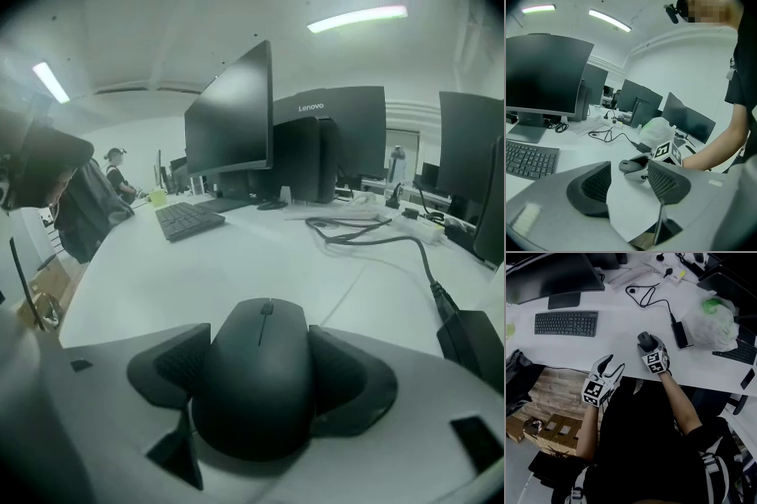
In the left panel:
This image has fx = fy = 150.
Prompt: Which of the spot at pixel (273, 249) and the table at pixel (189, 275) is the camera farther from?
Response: Of the spot at pixel (273, 249) and the table at pixel (189, 275), the one farther from the camera is the spot at pixel (273, 249).

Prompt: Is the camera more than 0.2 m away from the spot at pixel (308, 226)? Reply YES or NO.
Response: YES

